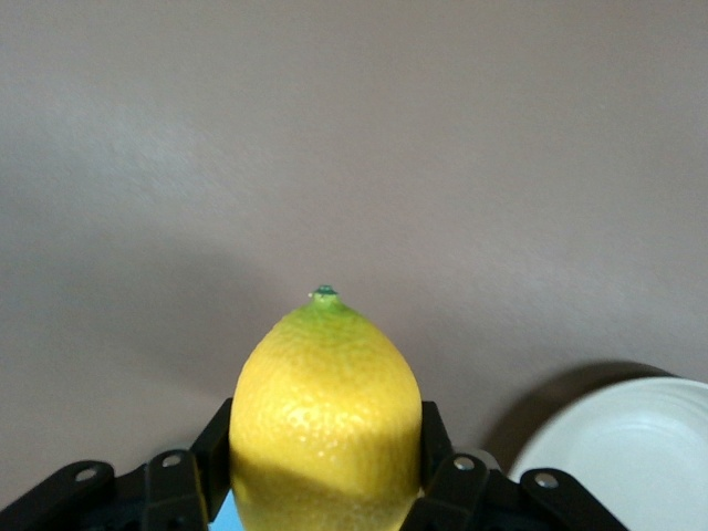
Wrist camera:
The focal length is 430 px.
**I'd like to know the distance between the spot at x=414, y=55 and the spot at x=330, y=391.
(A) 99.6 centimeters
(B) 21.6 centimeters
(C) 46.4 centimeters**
B

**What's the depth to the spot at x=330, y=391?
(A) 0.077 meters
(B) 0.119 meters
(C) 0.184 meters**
B

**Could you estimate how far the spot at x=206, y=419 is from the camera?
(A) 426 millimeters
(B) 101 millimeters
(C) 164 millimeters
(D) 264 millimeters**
D

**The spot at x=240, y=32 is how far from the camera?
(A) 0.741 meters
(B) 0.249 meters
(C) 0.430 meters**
B

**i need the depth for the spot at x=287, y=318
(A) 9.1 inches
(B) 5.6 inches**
B

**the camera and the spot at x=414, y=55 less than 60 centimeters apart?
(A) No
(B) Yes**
B

